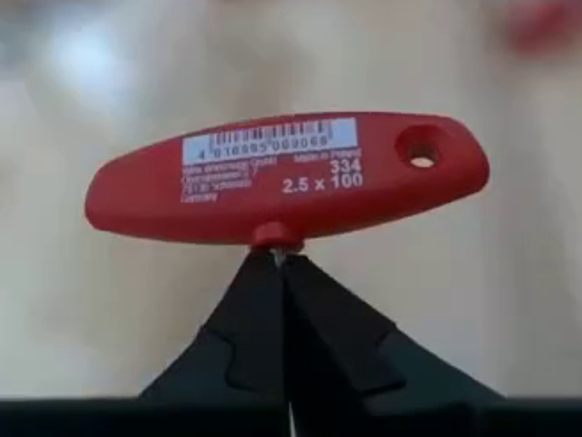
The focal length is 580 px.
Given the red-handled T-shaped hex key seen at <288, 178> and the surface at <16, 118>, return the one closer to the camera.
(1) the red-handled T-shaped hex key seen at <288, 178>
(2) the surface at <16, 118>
1
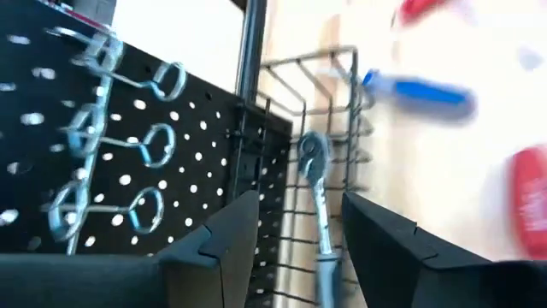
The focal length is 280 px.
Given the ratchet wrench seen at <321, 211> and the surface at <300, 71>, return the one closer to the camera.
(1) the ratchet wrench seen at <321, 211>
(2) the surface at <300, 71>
1
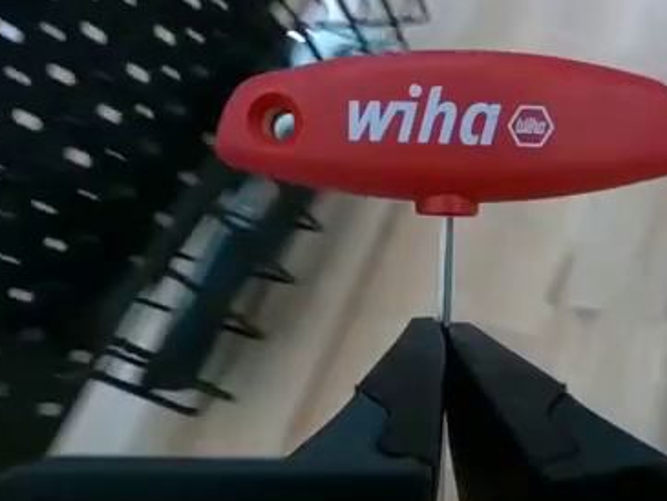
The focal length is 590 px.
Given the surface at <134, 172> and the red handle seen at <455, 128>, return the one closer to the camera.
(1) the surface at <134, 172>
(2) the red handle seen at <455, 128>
2
